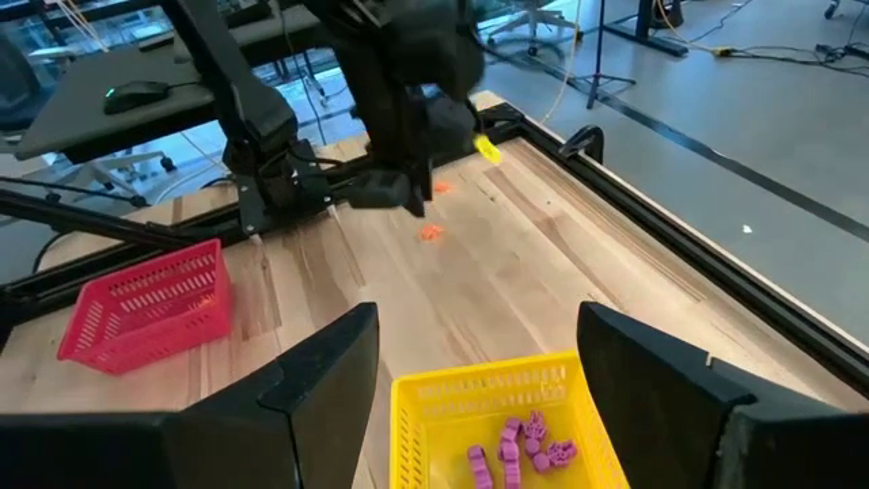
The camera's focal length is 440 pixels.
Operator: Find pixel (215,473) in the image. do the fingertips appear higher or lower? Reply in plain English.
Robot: The fingertips are higher in the image.
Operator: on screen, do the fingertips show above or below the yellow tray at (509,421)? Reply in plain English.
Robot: The fingertips appear above the yellow tray at (509,421) in the picture.
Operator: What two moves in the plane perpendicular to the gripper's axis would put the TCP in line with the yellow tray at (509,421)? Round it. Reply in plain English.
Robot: The alignment correction needed for the yellow tray at (509,421) in the tool frame is 4 centimetres right and 20 centimetres down.
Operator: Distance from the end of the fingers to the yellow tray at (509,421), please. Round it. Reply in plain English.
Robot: From the end effector fingertips to the yellow tray at (509,421) it is 27 centimetres.
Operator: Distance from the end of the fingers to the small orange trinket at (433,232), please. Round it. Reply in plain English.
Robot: From the end effector fingertips to the small orange trinket at (433,232) it is 45 centimetres.
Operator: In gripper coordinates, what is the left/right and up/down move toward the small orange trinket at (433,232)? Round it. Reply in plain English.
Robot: In the gripper frame, pointing the fingers straight at the small orange trinket at (433,232) calls for a shift of 2 centimetres left and 13 centimetres down.
